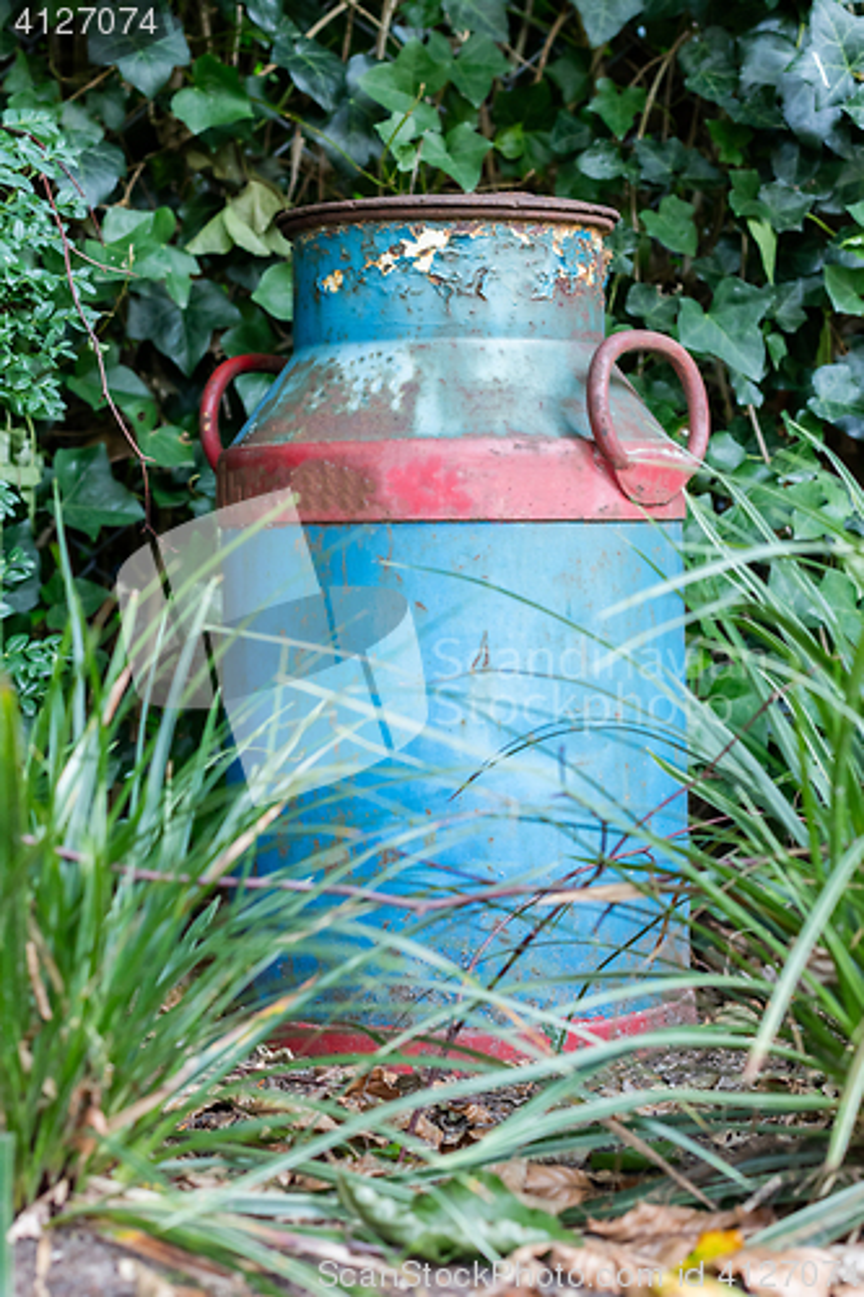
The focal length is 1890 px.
How far back from the lens is the red painted handle located at (603,392)? Tell me briefly.
=> It's roughly 1.28 m from the lens.
depth check: the surface at (343,483) beyond the surface at (437,11)?
=> No
What depth does the camera see the rusty metal lid at? Tell me briefly.
=> About 1.32 m.
Are the camera and the surface at (566,595) separated by more than 0.87 m?
=> Yes
What's the depth of the blue milk can located at (483,600) in this frame? Tell me briefly.
=> About 1.29 m from the camera.
